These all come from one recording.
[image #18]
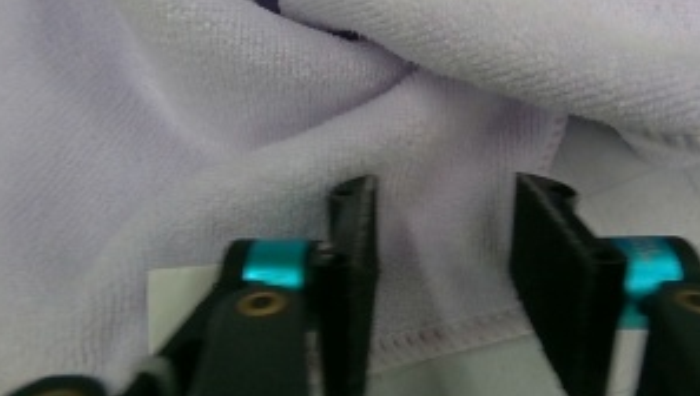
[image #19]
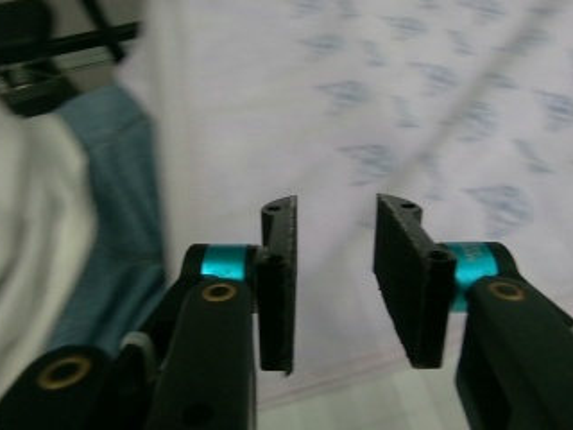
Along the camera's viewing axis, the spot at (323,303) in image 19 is 175 mm out.
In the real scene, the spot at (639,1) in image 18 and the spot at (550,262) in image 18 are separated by 57 mm, point to point.
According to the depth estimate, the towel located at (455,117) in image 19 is 221 mm from the camera.
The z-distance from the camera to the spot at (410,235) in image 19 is 83 mm.
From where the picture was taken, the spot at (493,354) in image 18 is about 99 mm away.
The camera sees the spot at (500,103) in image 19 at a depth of 223 mm.
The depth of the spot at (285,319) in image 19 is 79 mm.
